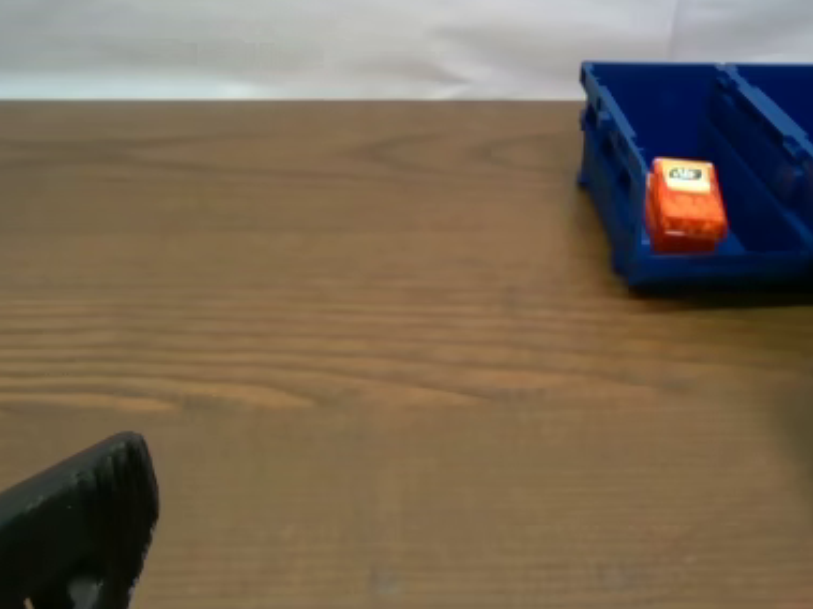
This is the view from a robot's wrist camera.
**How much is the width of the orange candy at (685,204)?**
I'd put it at 0.041 meters.

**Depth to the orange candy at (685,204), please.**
Roughly 0.384 meters from the viewpoint.

